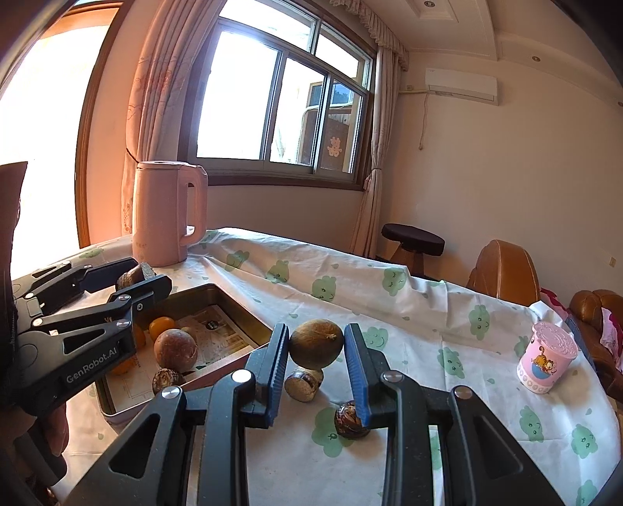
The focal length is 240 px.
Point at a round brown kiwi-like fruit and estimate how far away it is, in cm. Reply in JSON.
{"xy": [316, 341], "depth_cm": 11.1}
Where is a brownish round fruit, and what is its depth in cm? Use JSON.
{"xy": [174, 346], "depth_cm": 19.8}
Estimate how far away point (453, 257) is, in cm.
212.6
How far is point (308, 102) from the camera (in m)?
1.56
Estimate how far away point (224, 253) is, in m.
0.47
